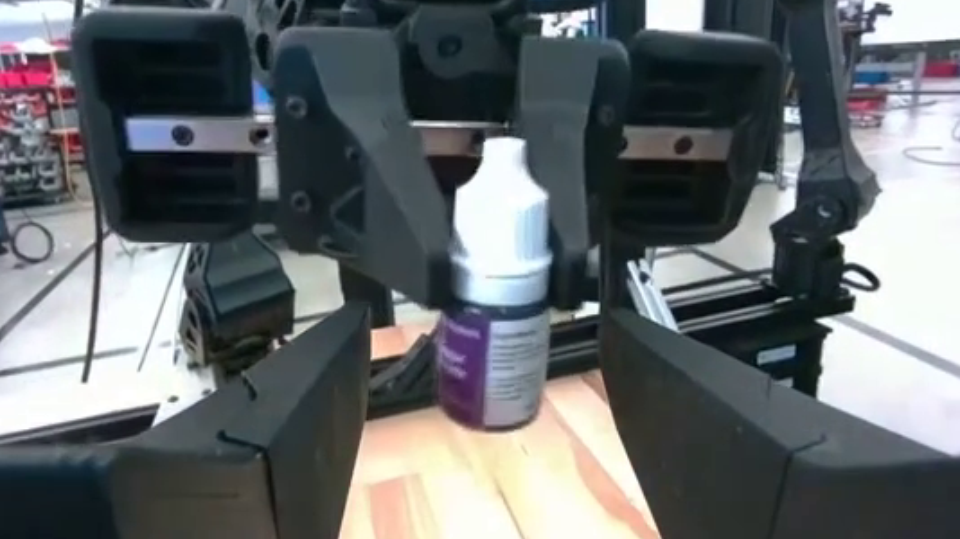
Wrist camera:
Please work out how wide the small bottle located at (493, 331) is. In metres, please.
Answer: 0.015 m.
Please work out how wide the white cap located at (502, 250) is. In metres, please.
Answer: 0.015 m.
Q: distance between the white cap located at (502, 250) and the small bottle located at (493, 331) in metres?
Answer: 0.013 m.
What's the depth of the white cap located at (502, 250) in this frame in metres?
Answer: 0.089 m.
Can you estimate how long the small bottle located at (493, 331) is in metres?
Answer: 0.047 m.
